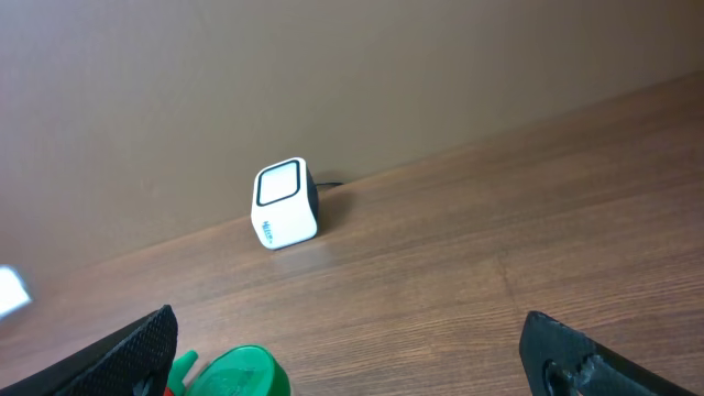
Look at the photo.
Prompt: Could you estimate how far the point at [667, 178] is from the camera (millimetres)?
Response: Approximately 362mm.

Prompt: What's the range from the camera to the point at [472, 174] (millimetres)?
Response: Approximately 510mm.

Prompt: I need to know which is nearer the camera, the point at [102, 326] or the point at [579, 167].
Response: The point at [579, 167].

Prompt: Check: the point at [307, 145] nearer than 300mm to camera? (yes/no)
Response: No.

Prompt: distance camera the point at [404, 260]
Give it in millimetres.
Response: Approximately 402mm.

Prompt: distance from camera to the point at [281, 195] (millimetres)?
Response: Approximately 524mm.

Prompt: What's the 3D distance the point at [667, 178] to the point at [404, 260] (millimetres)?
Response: Approximately 281mm.

